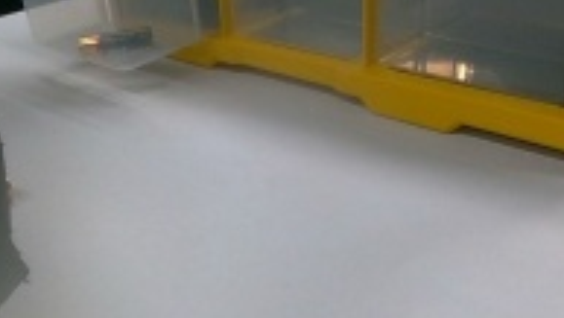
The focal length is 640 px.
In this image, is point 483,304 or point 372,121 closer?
point 483,304

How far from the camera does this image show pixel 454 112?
342mm

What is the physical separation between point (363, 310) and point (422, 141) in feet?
0.447

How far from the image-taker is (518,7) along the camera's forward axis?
31.3 centimetres

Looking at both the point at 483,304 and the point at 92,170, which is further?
the point at 92,170

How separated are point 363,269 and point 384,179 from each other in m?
0.070

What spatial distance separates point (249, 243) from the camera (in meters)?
0.270

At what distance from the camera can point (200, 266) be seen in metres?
0.257

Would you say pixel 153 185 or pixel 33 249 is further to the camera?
pixel 153 185

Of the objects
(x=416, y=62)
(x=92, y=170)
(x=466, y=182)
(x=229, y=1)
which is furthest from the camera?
(x=229, y=1)

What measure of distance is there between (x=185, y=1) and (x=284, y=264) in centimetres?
22.3

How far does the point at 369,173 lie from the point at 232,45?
16.5cm

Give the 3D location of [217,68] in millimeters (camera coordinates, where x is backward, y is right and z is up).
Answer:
(-451, -46, 65)

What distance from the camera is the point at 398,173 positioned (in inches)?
12.39

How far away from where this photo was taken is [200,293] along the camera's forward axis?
0.243 m

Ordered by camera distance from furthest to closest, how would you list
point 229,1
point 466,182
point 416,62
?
point 229,1 > point 416,62 > point 466,182

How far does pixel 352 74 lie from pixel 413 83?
0.135ft

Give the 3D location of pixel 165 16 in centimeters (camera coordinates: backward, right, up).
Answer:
(-40.5, -7.6, 9.3)

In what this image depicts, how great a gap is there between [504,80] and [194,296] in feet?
0.649

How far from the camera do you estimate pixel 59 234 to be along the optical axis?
28.2cm

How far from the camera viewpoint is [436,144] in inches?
13.32

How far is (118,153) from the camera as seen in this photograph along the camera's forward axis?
1.135ft

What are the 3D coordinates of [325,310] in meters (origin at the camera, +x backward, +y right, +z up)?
(-0.232, 0.015, -0.054)
